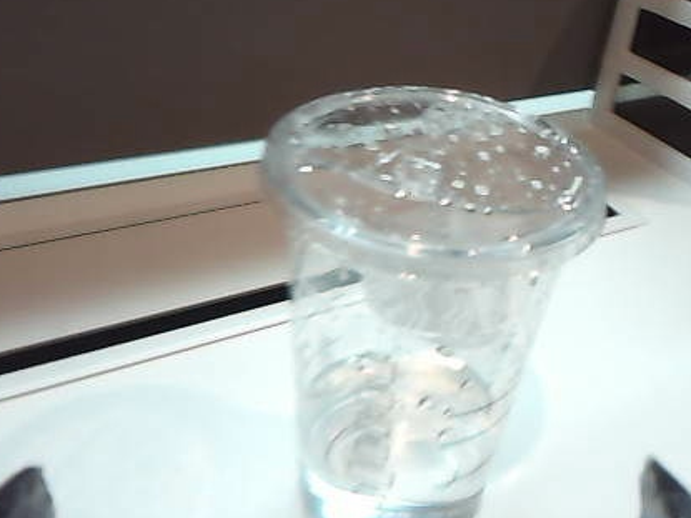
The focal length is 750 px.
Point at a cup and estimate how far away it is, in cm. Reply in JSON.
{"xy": [437, 205], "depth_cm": 19.5}
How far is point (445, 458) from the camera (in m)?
0.230
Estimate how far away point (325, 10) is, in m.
0.456
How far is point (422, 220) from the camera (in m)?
0.188
